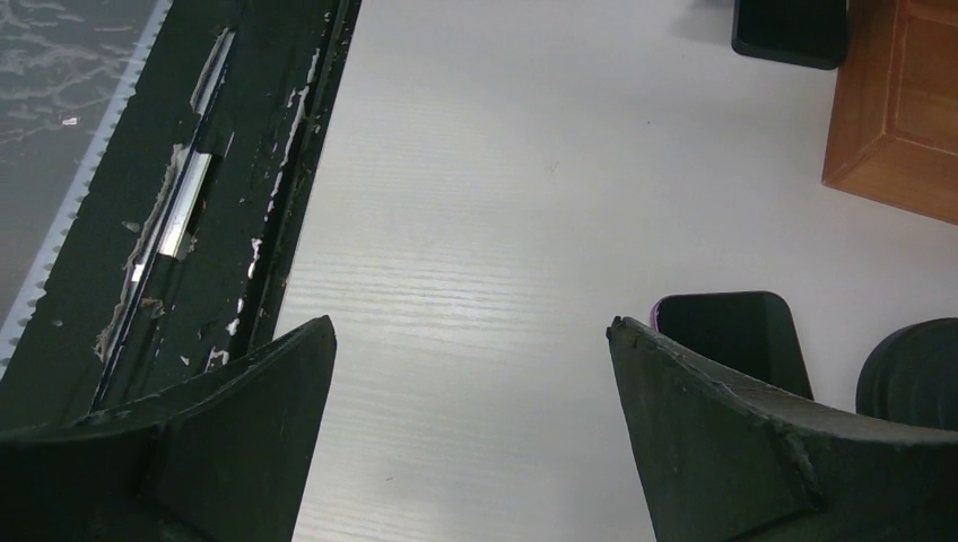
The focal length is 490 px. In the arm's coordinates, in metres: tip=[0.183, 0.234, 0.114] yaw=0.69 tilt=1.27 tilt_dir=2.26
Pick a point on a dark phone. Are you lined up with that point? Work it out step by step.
Dark phone: pixel (733, 328)
Where the gripper would land if it went straight down: (471, 384)
Gap right in the picture ≈ 0.133 m
Gap up in the picture ≈ 0.026 m
Picture right, in the arm's axes = (cos(yaw), sin(yaw)) = (cos(0.69), sin(0.69)) = (0.771, 0.637)
Picture up, in the arm's axes = (-sin(yaw), cos(yaw)) = (-0.637, 0.771)
Move = gap right × picture right + gap up × picture up = 0.133 × (0.771, 0.637) + 0.026 × (-0.637, 0.771) = (0.086, 0.105) m
Goal = tip + move = (0.183, 0.234) + (0.086, 0.105) = (0.269, 0.339) m
Length of the move = √(0.086² + 0.105²) = 0.136 m
Lined up (within 0.02 m)? 0.136 ≥ 0.02, so no
